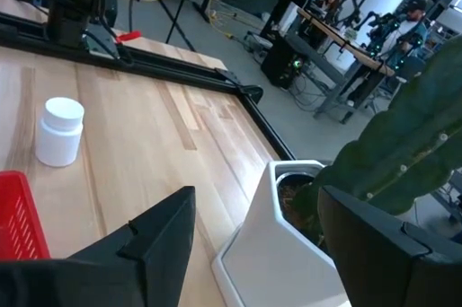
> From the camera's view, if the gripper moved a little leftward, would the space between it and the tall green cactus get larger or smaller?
larger
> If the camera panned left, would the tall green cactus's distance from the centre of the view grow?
yes
